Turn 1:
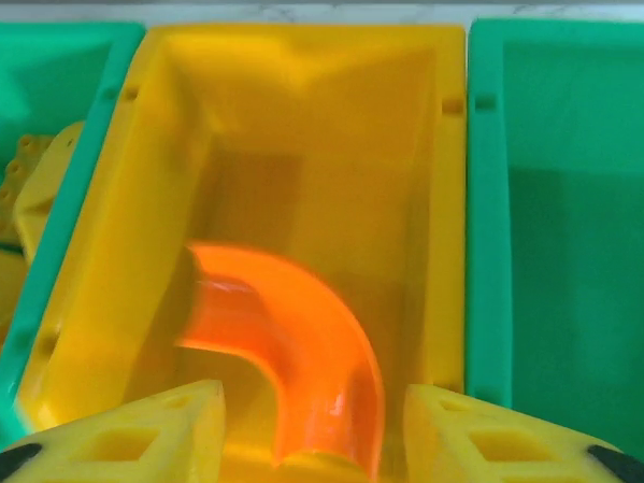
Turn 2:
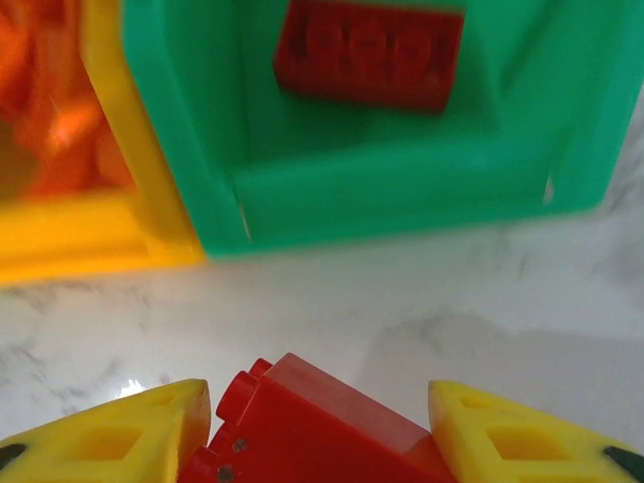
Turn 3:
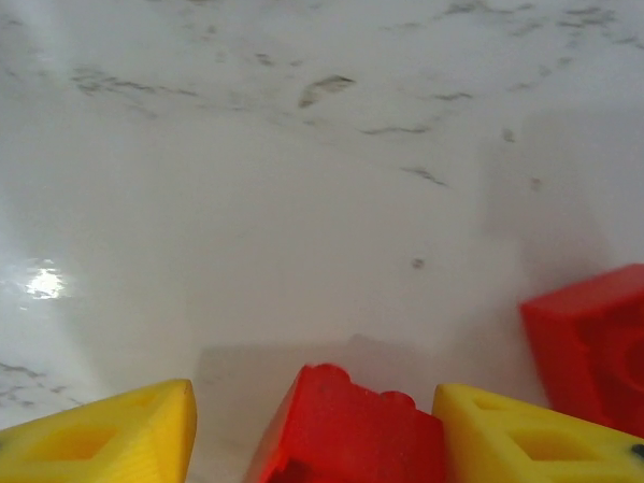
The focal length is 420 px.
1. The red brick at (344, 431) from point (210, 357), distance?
around 4.3 cm
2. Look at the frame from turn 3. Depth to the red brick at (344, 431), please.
around 7.8 cm
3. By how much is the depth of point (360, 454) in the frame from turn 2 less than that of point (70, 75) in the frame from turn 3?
3.0 cm
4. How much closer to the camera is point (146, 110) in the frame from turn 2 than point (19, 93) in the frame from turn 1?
9.5 cm
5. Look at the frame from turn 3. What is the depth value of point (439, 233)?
around 10.8 cm
